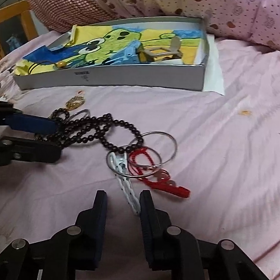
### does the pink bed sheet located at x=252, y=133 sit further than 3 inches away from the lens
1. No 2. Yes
2. Yes

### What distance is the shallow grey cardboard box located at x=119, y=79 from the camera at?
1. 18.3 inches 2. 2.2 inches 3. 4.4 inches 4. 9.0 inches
4. 9.0 inches

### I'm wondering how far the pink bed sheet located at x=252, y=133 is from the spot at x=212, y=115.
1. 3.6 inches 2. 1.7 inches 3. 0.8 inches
2. 1.7 inches

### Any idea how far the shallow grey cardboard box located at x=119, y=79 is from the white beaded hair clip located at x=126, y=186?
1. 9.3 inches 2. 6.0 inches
2. 6.0 inches

